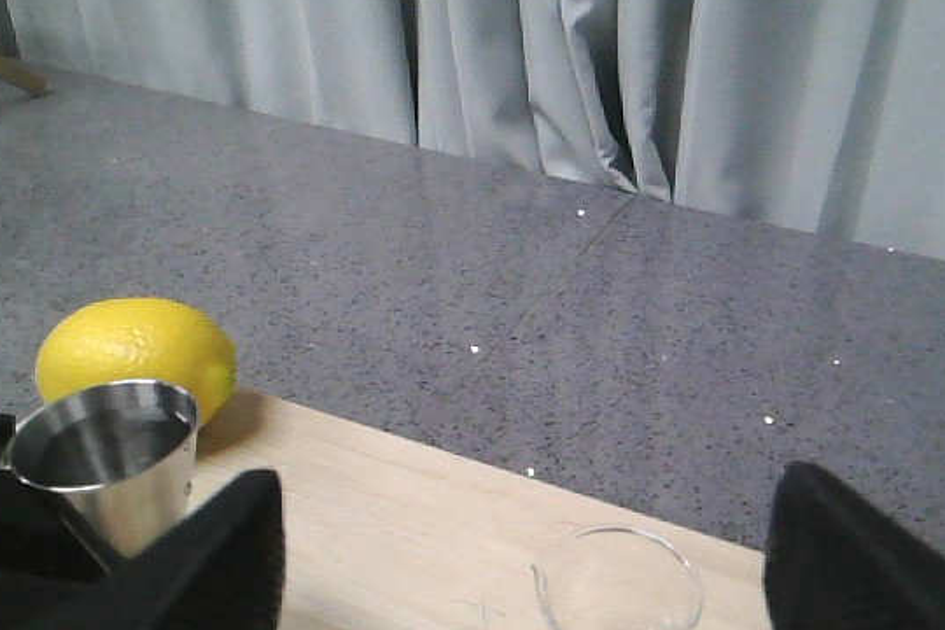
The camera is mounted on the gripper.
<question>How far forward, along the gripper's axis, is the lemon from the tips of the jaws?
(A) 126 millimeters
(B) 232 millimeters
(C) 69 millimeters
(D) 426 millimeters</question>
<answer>B</answer>
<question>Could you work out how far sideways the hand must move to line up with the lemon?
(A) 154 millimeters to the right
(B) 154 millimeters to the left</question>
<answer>B</answer>
